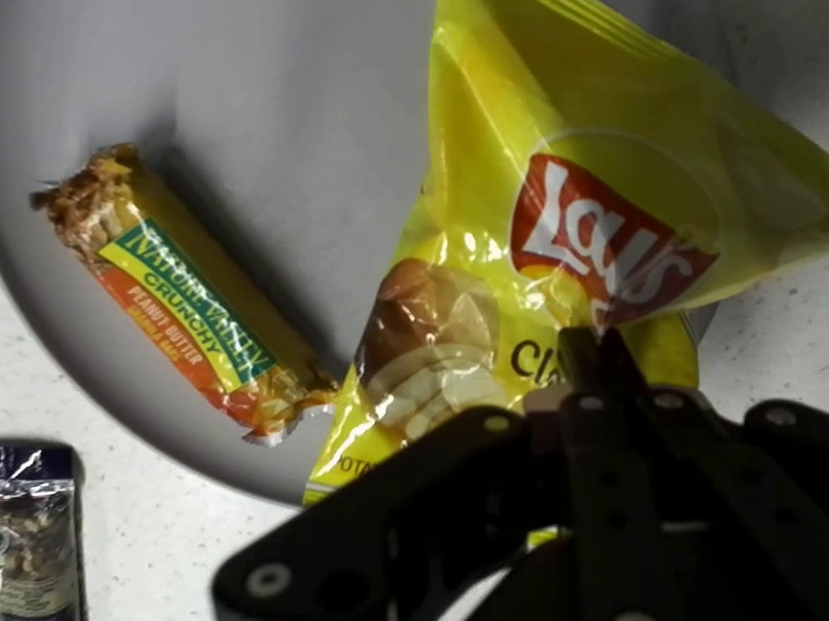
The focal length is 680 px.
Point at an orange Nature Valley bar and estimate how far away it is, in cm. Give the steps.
Location: (181, 297)
Opposite edges: (78, 172), (298, 422)
Span in the image = √((298 - 78)² + (422 - 172)²) = 333 px
Actual span ≈ 11.7 cm
Depth = focal length · actual span / span in the image = 680 · 11.7 / 333 = 23.9 cm
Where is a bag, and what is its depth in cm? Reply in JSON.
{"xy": [471, 186], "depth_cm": 16.1}
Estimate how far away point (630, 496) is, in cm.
9.0
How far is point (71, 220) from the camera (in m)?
0.229
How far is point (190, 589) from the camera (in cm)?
34.0
